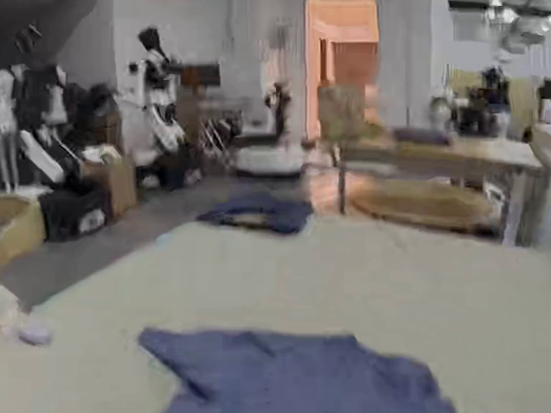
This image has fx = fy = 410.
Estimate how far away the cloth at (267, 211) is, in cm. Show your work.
Physical span ≈ 25.1 cm
Opposite edges: (217, 205), (308, 217)
Span in the image = √((308 − 217)² + (217 − 205)²) = 92 px
Depth = focal length × physical span / span in the image = 410 × 25.1 / 92 = 111.9 cm
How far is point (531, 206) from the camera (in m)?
1.36
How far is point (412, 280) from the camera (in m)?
0.78
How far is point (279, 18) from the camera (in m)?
5.68
